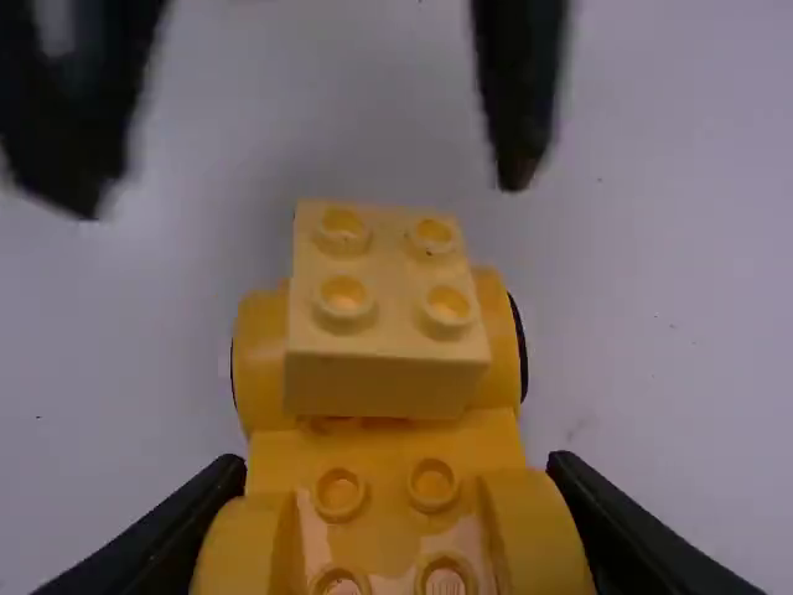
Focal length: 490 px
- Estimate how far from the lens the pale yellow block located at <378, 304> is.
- 78 mm
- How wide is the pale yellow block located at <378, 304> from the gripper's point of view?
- 30 mm
